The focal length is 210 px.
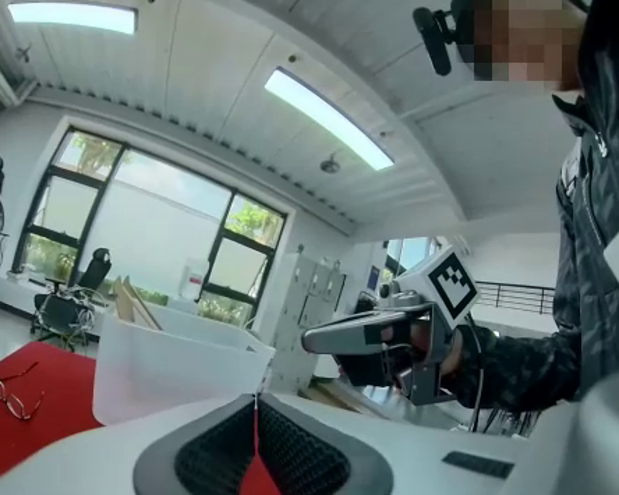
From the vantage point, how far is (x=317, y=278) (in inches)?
117.53

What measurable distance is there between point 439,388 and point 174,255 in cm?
306.4

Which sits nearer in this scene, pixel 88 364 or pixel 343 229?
pixel 88 364

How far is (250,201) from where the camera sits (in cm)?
327.6

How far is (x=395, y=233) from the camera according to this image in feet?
10.791

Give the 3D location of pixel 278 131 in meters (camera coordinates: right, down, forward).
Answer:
(-0.302, -1.319, 2.305)

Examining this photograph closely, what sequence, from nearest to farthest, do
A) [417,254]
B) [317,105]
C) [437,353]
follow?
[437,353]
[317,105]
[417,254]

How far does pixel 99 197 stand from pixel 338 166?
2.940 m

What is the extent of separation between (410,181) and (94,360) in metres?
3.101

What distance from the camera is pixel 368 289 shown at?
4.344 metres

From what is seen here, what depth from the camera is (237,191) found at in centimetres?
314.1

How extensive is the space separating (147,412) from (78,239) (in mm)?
3004

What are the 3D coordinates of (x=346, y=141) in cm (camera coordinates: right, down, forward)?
(33.2, -89.2, 178.4)

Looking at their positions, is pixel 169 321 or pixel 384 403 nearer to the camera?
pixel 169 321

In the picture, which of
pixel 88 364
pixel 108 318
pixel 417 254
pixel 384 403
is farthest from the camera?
pixel 417 254

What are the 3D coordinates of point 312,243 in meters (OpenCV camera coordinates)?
(0.061, -0.071, 3.586)

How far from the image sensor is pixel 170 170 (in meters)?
2.581

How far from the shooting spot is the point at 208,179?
287.9cm

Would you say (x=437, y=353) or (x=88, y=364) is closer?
(x=437, y=353)

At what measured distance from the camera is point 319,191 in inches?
131.91

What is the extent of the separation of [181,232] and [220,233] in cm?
57.0

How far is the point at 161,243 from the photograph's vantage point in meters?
2.427

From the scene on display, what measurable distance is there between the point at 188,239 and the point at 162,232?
0.385 metres
